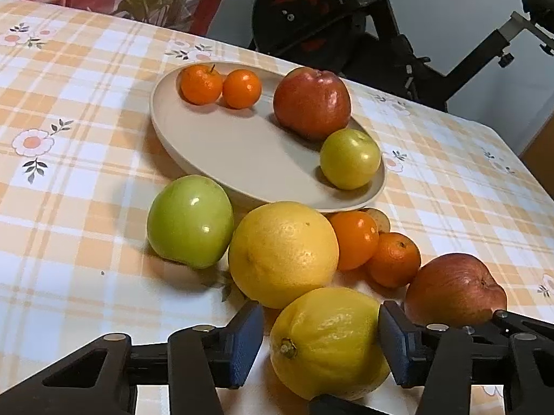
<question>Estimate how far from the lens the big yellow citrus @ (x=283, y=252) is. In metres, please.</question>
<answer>0.189</answer>
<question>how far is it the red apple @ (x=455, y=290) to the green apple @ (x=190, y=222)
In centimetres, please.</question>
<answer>14.8</answer>
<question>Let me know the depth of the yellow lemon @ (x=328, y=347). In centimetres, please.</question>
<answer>14.9</answer>
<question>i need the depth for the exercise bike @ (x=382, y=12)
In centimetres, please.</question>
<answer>120.3</answer>
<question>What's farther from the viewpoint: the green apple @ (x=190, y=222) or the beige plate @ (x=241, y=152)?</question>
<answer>beige plate</answer>
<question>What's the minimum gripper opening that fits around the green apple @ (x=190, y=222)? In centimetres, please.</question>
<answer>4.4</answer>
